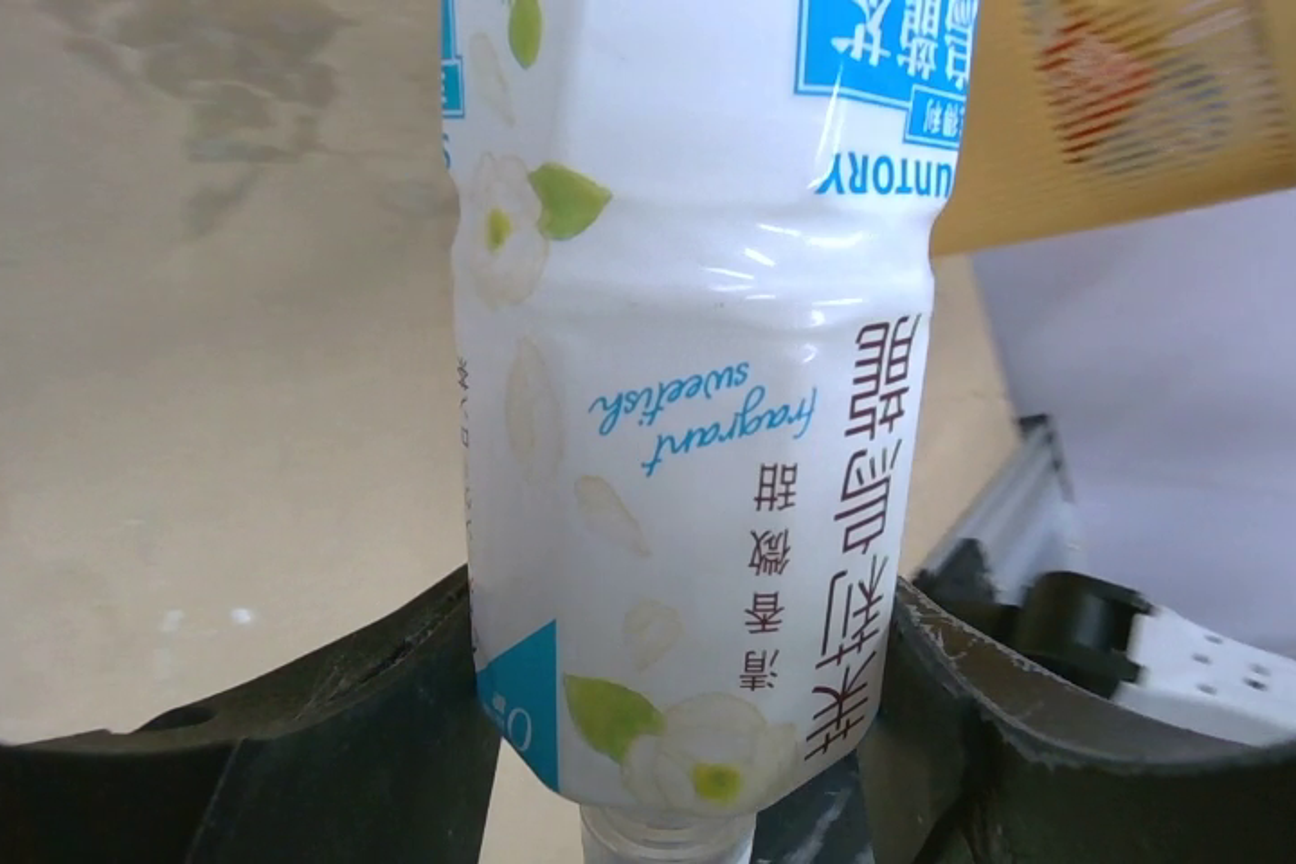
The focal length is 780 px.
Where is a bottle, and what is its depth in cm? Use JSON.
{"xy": [702, 148], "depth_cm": 7.2}
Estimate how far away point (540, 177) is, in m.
0.074
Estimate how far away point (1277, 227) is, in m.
0.600
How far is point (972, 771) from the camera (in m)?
0.076
